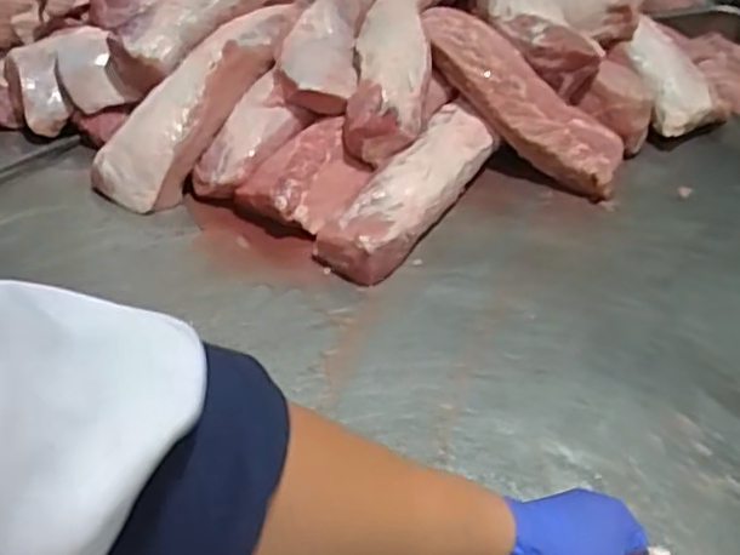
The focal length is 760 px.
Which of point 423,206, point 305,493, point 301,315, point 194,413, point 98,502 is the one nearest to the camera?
point 98,502

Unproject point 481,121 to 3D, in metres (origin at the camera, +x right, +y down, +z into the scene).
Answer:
(0.150, -0.211, 1.025)

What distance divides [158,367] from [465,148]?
75.7 centimetres

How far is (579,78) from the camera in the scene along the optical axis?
1.08 metres

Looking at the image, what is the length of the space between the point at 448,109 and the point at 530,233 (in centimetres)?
21.4

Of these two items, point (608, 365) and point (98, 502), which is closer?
point (98, 502)

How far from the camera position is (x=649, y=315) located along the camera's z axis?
816 millimetres

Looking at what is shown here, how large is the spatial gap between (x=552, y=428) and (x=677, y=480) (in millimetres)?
112

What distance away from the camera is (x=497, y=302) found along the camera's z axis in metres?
0.82

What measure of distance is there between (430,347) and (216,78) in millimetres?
431

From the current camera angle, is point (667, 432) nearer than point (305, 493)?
No

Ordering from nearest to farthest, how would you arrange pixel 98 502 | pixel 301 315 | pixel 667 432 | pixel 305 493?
pixel 98 502 < pixel 305 493 < pixel 667 432 < pixel 301 315

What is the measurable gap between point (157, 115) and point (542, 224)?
496 mm

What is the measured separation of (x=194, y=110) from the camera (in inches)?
35.91

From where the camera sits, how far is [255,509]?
0.29 metres

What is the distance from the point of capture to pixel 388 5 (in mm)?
1046

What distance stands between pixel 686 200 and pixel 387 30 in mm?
457

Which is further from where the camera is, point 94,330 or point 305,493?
point 305,493

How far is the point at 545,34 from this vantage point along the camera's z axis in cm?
105.9

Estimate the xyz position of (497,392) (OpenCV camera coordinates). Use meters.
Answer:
(0.121, 0.108, 0.717)

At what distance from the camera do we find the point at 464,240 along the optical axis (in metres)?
0.94

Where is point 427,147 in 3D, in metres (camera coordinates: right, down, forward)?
(0.073, -0.165, 0.958)

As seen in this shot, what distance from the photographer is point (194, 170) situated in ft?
3.02
